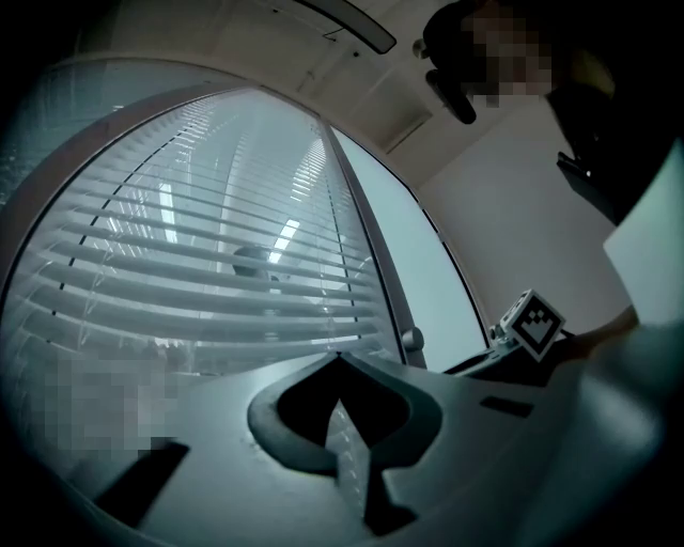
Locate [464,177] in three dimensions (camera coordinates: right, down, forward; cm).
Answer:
(113.7, -87.2, 113.3)

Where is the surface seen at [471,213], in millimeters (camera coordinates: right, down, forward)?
(1085, -493, 1067)

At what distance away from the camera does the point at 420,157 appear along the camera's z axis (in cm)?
162.0

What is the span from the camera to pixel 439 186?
132.3 cm

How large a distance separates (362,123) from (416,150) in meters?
0.81

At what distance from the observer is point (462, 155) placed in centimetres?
115.5

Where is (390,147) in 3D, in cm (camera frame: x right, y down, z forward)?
(77.6, -192.8, 205.8)

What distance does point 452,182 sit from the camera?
1220mm

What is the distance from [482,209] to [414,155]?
1.24m

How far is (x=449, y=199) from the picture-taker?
4.041 feet

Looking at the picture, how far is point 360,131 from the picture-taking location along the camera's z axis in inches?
71.46

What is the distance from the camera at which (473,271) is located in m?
1.01

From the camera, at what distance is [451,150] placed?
4.294ft

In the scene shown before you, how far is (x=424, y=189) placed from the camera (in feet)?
4.76
